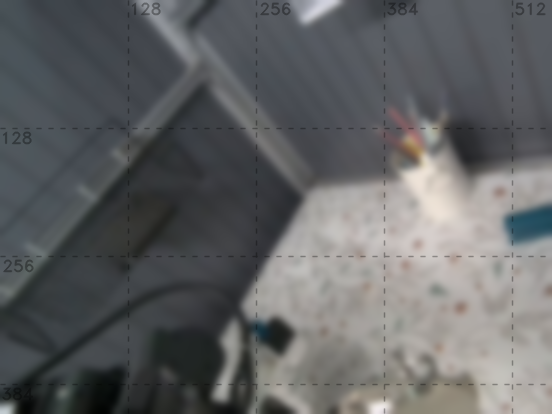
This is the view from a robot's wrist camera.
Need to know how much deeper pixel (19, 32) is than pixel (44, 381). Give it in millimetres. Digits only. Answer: 377
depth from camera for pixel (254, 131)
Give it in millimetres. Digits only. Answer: 920
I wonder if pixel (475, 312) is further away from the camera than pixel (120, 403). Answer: yes
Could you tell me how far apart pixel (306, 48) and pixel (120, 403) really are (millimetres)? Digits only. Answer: 599
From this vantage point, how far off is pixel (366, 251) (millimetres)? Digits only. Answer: 651
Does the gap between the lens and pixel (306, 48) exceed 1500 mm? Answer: no
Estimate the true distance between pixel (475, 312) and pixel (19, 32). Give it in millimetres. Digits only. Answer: 838
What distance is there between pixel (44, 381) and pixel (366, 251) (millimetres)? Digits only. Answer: 499
